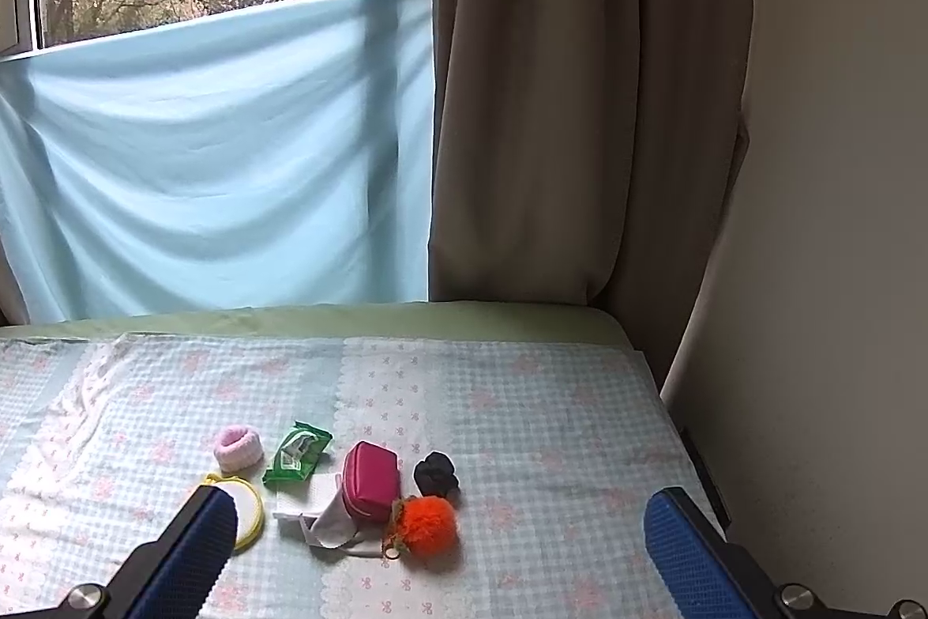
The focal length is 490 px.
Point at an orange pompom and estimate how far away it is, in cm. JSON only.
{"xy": [425, 522], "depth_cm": 54.5}
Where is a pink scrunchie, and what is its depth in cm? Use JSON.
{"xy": [236, 447], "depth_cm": 62.7}
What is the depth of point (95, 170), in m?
0.90
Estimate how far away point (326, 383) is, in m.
0.79
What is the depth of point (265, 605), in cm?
50.3
